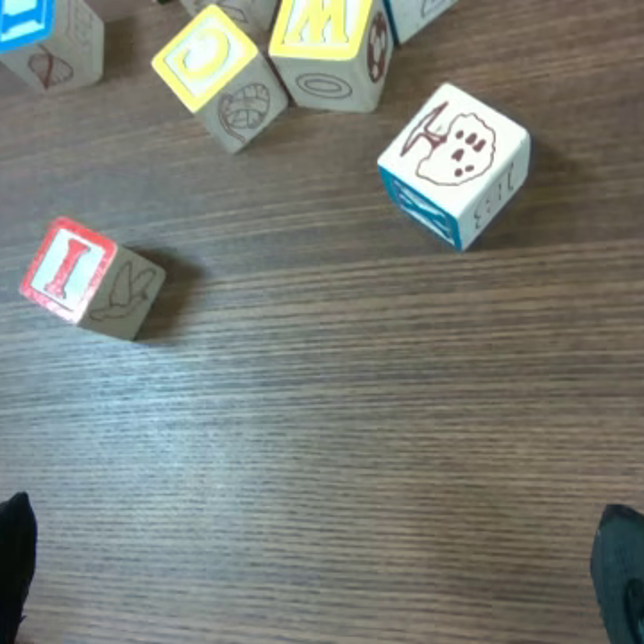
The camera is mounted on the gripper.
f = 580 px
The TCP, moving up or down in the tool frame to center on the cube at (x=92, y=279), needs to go 0.6 centimeters up.
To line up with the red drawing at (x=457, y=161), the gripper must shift right.
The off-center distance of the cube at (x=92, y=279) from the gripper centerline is 7.2 centimeters left.
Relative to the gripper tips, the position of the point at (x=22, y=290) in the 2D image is higher.
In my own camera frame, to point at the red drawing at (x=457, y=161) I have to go up.
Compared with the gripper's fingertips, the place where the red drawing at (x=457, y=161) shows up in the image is higher.
